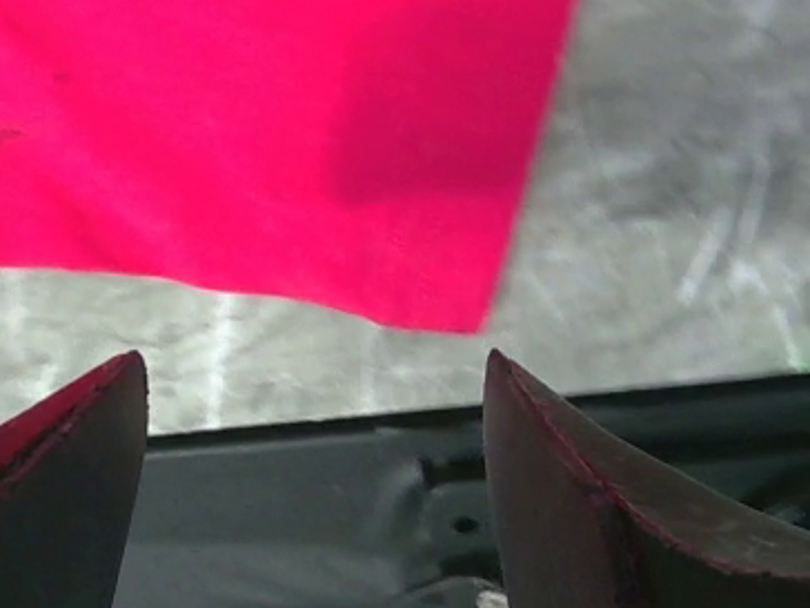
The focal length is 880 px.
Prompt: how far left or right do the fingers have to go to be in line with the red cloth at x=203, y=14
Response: For the red cloth at x=203, y=14: 21 mm left.

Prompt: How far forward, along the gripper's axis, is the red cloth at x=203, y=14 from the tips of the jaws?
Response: 59 mm.

